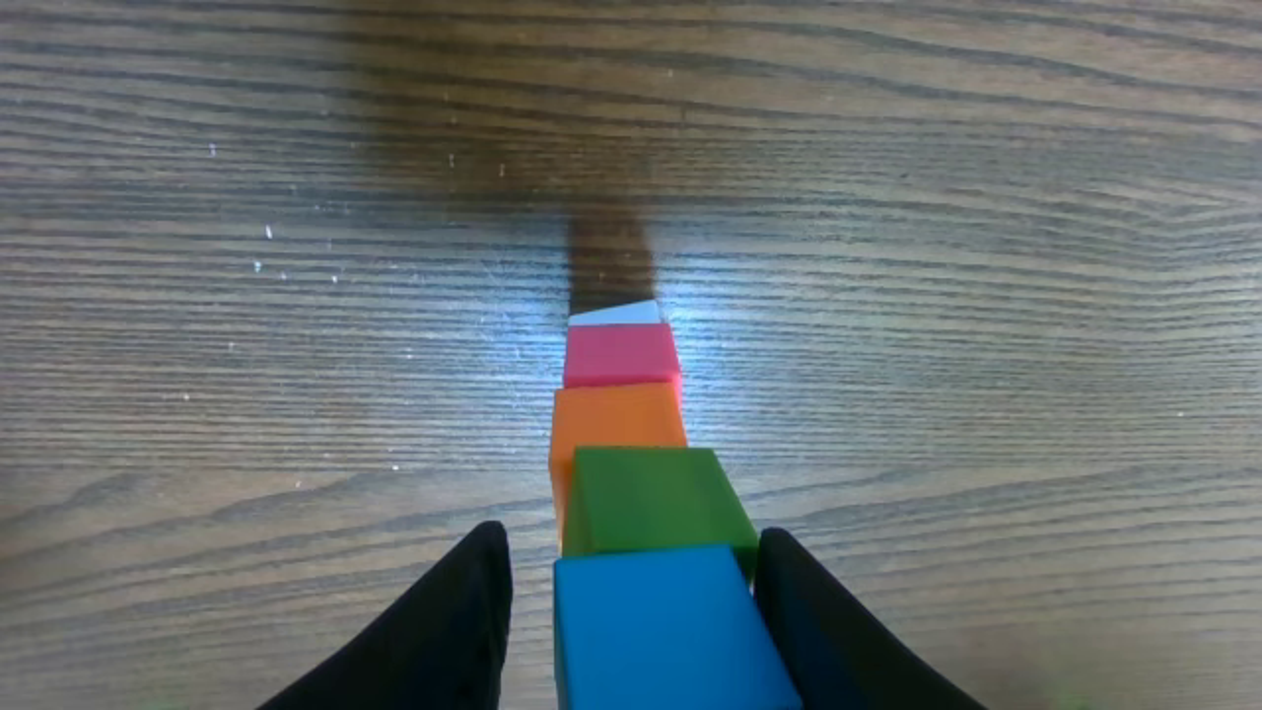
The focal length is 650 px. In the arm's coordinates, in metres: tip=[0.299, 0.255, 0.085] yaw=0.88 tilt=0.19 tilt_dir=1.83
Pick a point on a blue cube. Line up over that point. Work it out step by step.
Blue cube: at (661, 630)
Spot straight below the gripper: (627, 444)
Error right in the picture ≈ 0.002 m
Error up in the picture ≈ 0.007 m (as if seen from straight overhead; perspective puts the point's pixel below the landing spot)
Picture right, in the arm's axes = (cos(yaw), sin(yaw)) = (cos(0.88), sin(0.88)) = (0.637, 0.771)
Picture up, in the arm's axes = (-sin(yaw), cos(yaw)) = (-0.771, 0.637)
Move = error right × picture right + error up × picture up = 0.002 × (0.637, 0.771) + 0.007 × (-0.771, 0.637) = (-0.004, 0.006) m
New position = tip + move = (0.299, 0.255) + (-0.004, 0.006) = (0.295, 0.261) m
Distance to move = √((-0.004)² + 0.006²) = 0.007 m
Already lined up (within 0.02 m)? 0.007 < 0.02, so yes
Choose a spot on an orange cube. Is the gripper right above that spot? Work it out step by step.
Orange cube: at (616, 423)
Spot straight below the gripper: (627, 444)
Error right in the picture ≈ -0.002 m
Error up in the picture ≈ 0.004 m
Picture right, in the arm's axes = (cos(yaw), sin(yaw)) = (cos(0.88), sin(0.88)) = (0.637, 0.771)
Picture up, in the arm's axes = (-sin(yaw), cos(yaw)) = (-0.771, 0.637)
Move = error right × picture right + error up × picture up = -0.002 × (0.637, 0.771) + 0.004 × (-0.771, 0.637) = (-0.004, 0.001) m
New position = tip + move = (0.299, 0.255) + (-0.004, 0.001) = (0.295, 0.256) m
Distance to move = √((-0.004)² + 0.001²) = 0.004 m
Lined up (within 0.02 m)? 0.004 < 0.02, so yes
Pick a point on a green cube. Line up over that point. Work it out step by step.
Green cube: at (655, 499)
Spot straight below the gripper: (627, 444)
Error right in the picture ≈ 0.004 m
Error up in the picture ≈ 0.008 m (as if seen from straight overhead; perspective puts the point's pixel below the landing spot)
Picture right, in the arm's axes = (cos(yaw), sin(yaw)) = (cos(0.88), sin(0.88)) = (0.637, 0.771)
Picture up, in the arm's axes = (-sin(yaw), cos(yaw)) = (-0.771, 0.637)
Move = error right × picture right + error up × picture up = 0.004 × (0.637, 0.771) + 0.008 × (-0.771, 0.637) = (-0.004, 0.008) m
New position = tip + move = (0.299, 0.255) + (-0.004, 0.008) = (0.295, 0.263) m
Distance to move = √((-0.004)² + 0.008²) = 0.009 m
Already lined up (within 0.02 m)? 0.009 < 0.02, so yes
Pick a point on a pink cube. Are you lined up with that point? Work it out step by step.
Pink cube: at (620, 354)
Spot straight below the gripper: (627, 444)
Error right in the picture ≈ -0.001 m
Error up in the picture ≈ 0.006 m
Picture right, in the arm's axes = (cos(yaw), sin(yaw)) = (cos(0.88), sin(0.88)) = (0.637, 0.771)
Picture up, in the arm's axes = (-sin(yaw), cos(yaw)) = (-0.771, 0.637)
Move = error right × picture right + error up × picture up = -0.001 × (0.637, 0.771) + 0.006 × (-0.771, 0.637) = (-0.005, 0.003) m
New position = tip + move = (0.299, 0.255) + (-0.005, 0.003) = (0.294, 0.258) m
Distance to move = √((-0.005)² + 0.003²) = 0.006 m
Lined up (within 0.02 m)? 0.006 < 0.02, so yes
